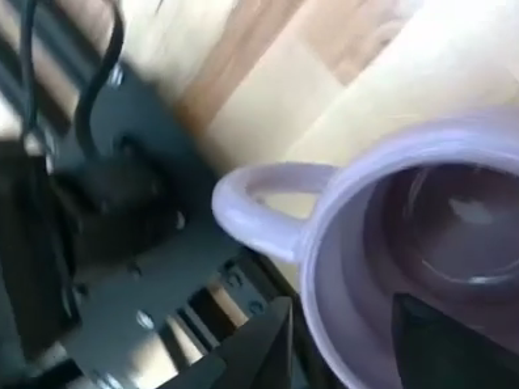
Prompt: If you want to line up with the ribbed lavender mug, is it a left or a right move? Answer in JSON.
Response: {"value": "right"}

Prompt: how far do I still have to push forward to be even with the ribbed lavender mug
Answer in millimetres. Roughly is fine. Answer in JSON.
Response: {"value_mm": 75}

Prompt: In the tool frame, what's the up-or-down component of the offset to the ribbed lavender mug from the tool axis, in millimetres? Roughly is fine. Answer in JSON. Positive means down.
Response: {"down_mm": -3}

